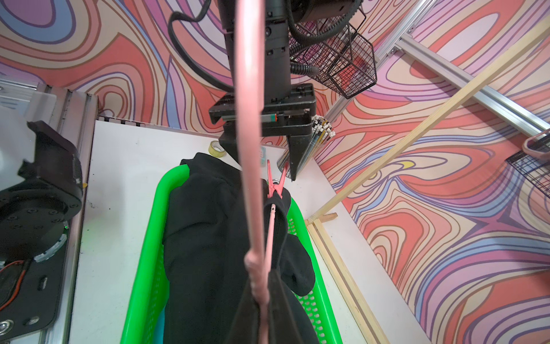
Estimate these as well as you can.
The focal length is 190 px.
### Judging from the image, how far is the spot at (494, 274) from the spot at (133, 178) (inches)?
About 32.6 inches.

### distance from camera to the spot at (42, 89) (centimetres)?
Around 37.0 centimetres.

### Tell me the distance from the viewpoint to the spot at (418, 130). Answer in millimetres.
323 millimetres or so.

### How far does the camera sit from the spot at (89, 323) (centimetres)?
About 22.7 centimetres.

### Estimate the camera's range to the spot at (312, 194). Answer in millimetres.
Estimated at 643 millimetres.

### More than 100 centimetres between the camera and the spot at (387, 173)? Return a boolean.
false

